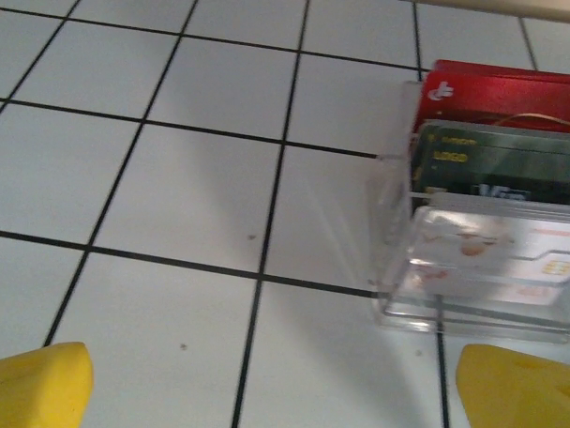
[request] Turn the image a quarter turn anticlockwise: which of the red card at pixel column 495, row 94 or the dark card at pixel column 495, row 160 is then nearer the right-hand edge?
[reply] the dark card
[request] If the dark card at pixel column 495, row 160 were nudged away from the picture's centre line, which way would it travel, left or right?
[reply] right
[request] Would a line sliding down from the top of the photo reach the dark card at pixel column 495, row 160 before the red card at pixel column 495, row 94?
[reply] no
